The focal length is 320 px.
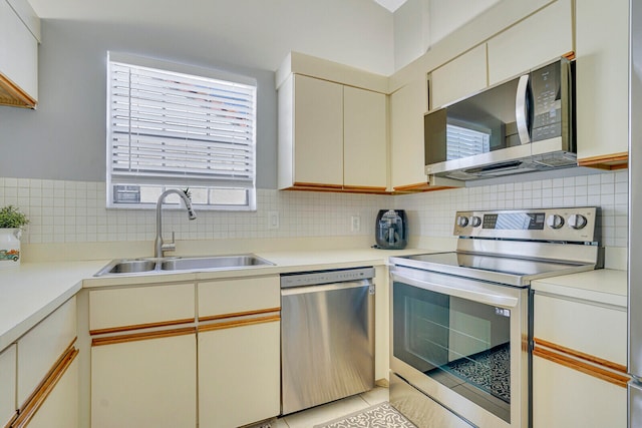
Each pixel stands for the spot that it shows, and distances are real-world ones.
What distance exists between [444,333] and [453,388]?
9.3 inches

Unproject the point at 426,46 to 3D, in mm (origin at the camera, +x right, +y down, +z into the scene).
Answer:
(815, -1291, 2490)

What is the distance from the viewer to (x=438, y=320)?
1.57m

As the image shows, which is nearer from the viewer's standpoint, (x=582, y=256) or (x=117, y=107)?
(x=582, y=256)

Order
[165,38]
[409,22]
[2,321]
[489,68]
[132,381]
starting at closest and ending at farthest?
1. [2,321]
2. [132,381]
3. [489,68]
4. [165,38]
5. [409,22]

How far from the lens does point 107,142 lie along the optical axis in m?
1.88

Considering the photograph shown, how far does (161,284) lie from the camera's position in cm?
139

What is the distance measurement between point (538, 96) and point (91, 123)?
7.47 feet

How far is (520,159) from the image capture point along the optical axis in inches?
57.7

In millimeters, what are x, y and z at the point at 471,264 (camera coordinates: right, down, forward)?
(722, 240, 1545)

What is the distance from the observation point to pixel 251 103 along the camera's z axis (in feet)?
7.45

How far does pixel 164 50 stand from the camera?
2.00 metres

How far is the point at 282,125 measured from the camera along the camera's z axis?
2230 millimetres

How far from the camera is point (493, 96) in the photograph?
1.56 meters

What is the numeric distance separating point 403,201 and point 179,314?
1869 mm

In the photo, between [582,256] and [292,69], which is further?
[292,69]

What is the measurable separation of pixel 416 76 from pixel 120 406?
234 centimetres

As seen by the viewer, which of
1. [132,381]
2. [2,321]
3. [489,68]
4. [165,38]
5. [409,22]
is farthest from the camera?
[409,22]

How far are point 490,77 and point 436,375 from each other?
1512mm

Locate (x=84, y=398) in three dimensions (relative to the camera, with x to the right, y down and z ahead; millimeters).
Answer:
(-944, 738, 1292)

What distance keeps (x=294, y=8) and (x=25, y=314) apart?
2.42m

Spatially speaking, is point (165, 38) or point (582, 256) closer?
point (582, 256)

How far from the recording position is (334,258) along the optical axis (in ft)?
6.27
